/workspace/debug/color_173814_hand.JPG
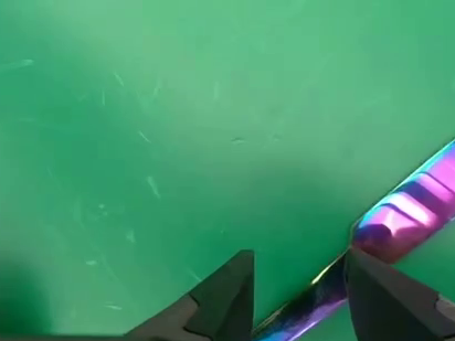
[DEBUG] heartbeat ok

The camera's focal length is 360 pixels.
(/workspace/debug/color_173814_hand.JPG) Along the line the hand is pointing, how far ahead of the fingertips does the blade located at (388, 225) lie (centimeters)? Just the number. 1.3
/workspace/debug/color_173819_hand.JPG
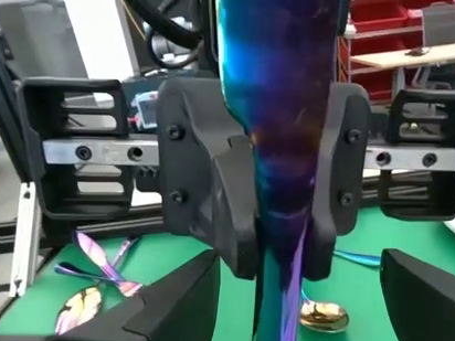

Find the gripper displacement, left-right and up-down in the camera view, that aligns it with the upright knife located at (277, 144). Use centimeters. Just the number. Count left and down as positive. 0.9, -4.3
